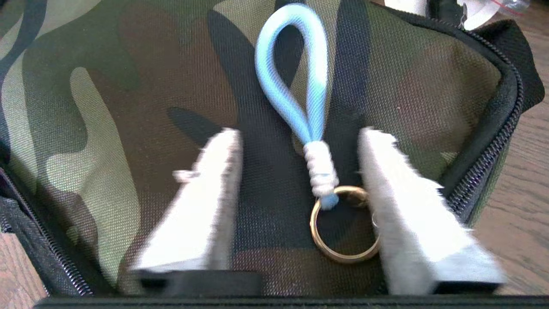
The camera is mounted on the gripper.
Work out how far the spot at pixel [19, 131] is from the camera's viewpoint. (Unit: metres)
0.160
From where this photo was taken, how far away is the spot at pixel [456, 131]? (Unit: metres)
0.114
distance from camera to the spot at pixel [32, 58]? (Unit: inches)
6.8
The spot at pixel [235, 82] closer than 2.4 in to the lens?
No
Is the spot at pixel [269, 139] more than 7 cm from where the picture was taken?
Yes
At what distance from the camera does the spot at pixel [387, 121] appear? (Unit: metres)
0.119
